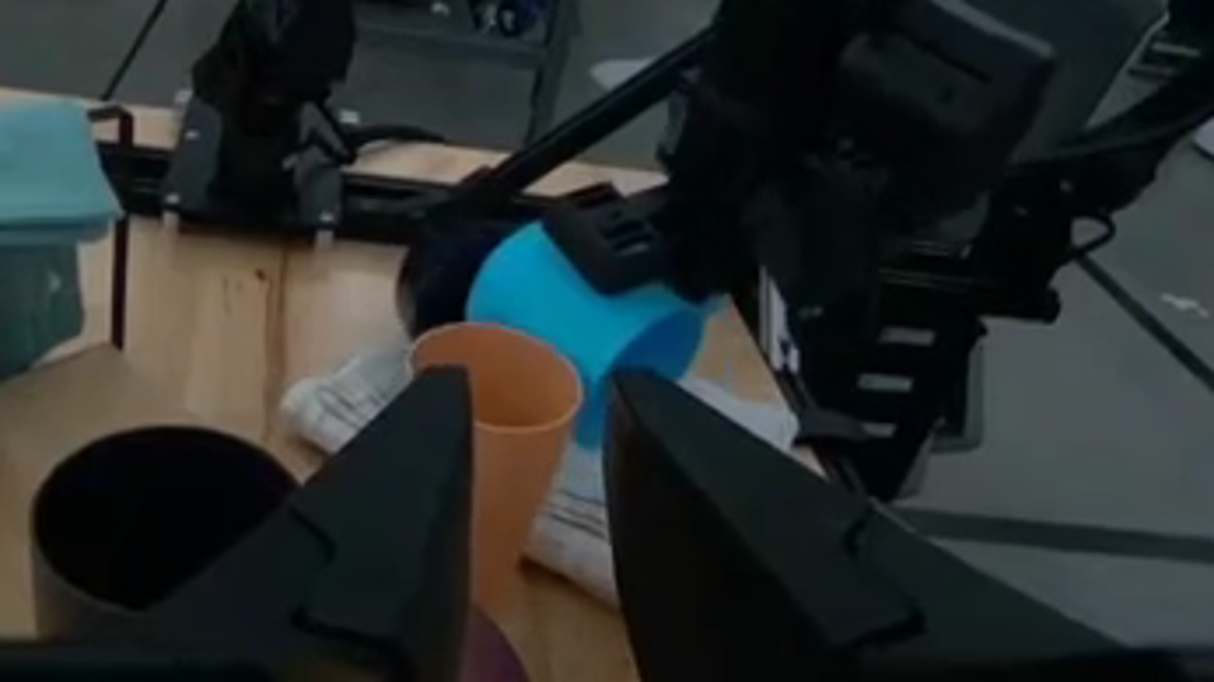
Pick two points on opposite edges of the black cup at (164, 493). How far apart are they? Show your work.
Real span ≈ 7.4 cm
Edges: (35, 590), (237, 439)
Span in pixels = √((237 − 35)² + (590 − 439)²) = 252 px
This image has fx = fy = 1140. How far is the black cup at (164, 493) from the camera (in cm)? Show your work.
Distance = focal length × real span / span in pixels = 1140 × 7.4 / 252 = 33.5 cm
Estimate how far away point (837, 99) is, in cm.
45.8
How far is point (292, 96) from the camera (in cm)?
75.7
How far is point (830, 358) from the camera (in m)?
0.89
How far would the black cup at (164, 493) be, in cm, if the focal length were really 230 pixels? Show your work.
Distance = focal length × real span / span in pixels = 230 × 7.4 / 252 = 6.8 cm
